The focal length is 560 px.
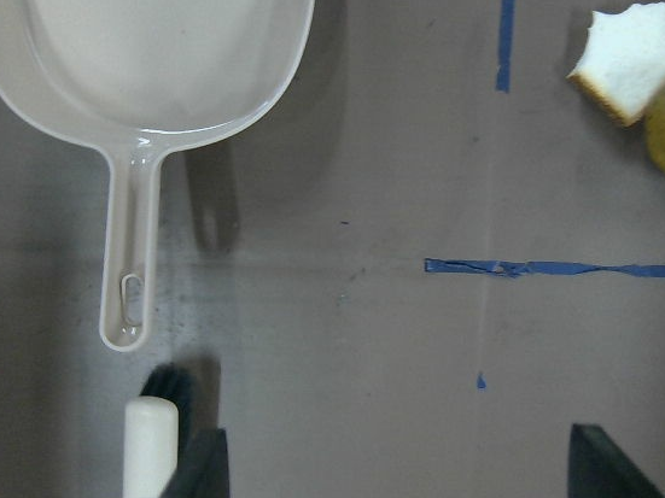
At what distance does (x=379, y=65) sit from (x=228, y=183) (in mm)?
145

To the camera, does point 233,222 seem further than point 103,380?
No

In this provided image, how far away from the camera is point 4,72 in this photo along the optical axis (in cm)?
38.1

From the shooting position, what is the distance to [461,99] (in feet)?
1.358

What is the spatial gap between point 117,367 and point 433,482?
0.279 m

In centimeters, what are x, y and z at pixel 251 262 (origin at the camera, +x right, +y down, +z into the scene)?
(-6.4, 1.0, 44.3)

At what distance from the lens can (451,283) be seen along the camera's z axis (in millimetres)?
440

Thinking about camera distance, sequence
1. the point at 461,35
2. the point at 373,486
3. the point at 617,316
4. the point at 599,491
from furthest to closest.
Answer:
the point at 373,486 → the point at 617,316 → the point at 461,35 → the point at 599,491

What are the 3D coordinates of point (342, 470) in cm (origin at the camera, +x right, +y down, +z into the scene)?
(0.8, 18.6, 47.2)

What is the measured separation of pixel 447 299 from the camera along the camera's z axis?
44.3 cm

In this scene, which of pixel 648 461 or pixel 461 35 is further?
pixel 648 461

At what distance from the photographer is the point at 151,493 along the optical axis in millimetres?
420

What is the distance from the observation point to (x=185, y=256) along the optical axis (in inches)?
17.49

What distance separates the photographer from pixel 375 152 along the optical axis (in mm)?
424

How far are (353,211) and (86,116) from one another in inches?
8.42

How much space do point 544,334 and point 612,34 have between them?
23.3 cm

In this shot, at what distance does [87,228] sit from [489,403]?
351 millimetres

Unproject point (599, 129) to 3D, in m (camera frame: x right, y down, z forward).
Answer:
(0.203, -0.091, 0.414)

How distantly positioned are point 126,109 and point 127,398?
9.16 inches

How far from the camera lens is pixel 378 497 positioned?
0.476 meters

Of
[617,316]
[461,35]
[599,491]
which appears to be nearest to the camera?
[599,491]

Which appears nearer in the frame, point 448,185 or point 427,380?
point 448,185

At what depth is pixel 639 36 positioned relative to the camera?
38.8 centimetres
